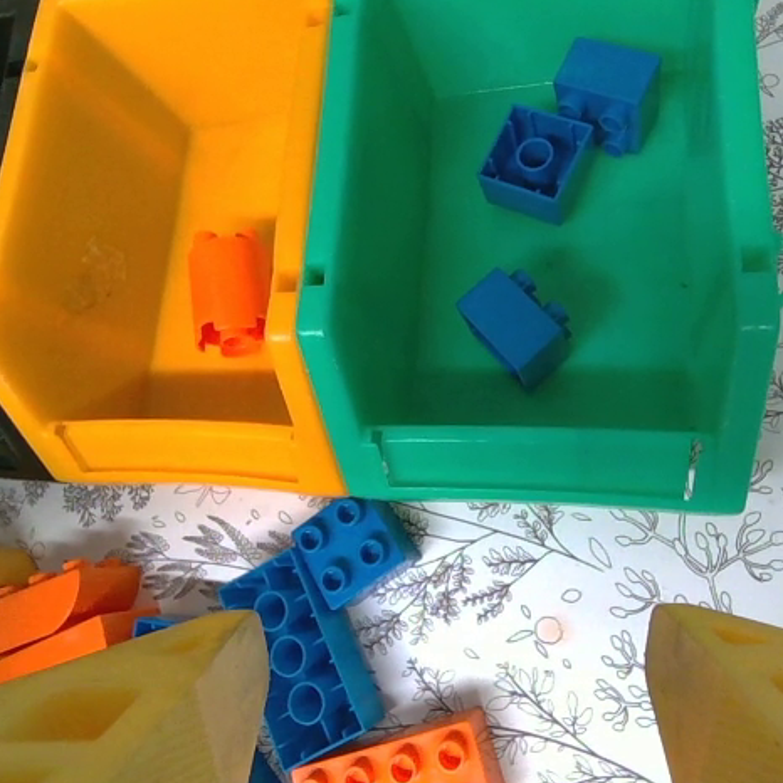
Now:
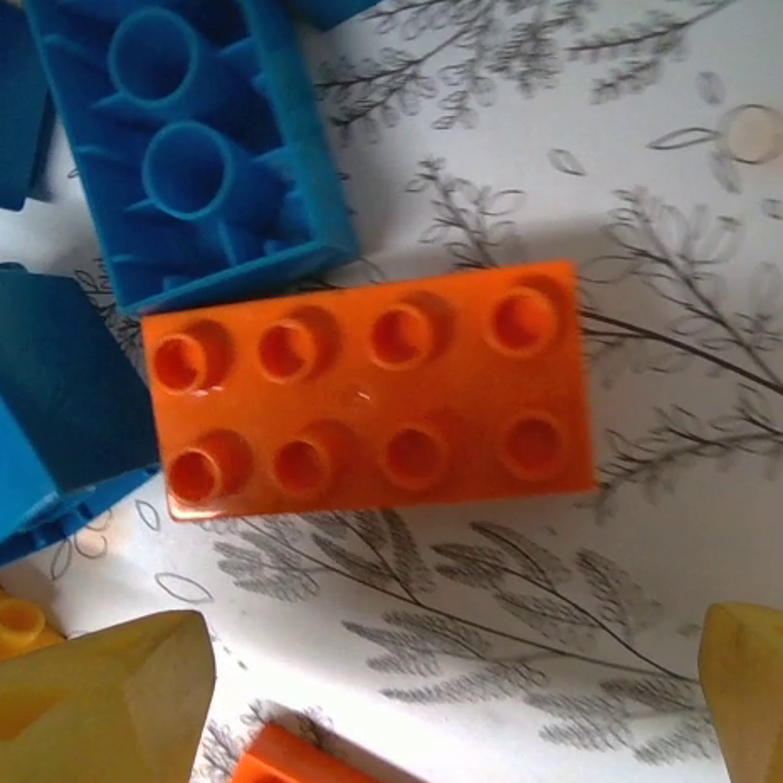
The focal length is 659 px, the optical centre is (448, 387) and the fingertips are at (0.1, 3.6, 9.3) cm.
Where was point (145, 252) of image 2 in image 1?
[290, 738]
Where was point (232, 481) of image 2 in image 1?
out of view
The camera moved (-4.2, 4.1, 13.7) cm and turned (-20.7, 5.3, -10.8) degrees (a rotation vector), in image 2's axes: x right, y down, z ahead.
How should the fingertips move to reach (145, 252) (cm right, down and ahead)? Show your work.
In image 1: (290, 738)
Lens distortion: small
Corrected for the turn = (290, 738) rotated by (20.7, -5.3, 10.8) degrees = (207, 441)
Parallax in y = 441 − 252 = 189 px
Pixels from centre = 441 − 387 = 54 px
Depth = (focal length × move down − pixels from centre × move ahead) ÷ parallax = (659 × 4.1 − 54 × 13.7) ÷ 189 = (2701.9 − 739.8) ÷ 189 = 1962.1 ÷ 189 = 10.4 cm
Right of the camera = (x − centre x) × depth ÷ focal length = (145 − 448) × 10.4 ÷ 659 = -4.8 cm
Down from the camera = (y − centre y) × depth ÷ focal length = (252 − 387) × 10.4 ÷ 659 = -2.1 cm
Offset = (right, down, depth) − fingertips = (-4.8, -2.1, 10.4) − (0.1, 3.6, 9.3) = (-4.9, -5.7, 1.1) cm
Between the fingers? no
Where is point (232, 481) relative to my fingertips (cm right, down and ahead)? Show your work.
In image 1: out of view, so can't triangulate
Depth ≈ 9.3 cm
Right of the camera = (x − centre x) × depth ÷ focal length = (232 − 448) × 9.3 ÷ 659 = -3.0 cm
Down from the camera = (y − centre y) × depth ÷ focal length = (481 − 387) × 9.3 ÷ 659 = 1.3 cm
Offset = (right, down, depth) − fingertips = (-3.0, 1.3, 9.3) − (0.1, 3.6, 9.3) = (-3.1, -2.3, 0.0) cm
Between the fingers? no
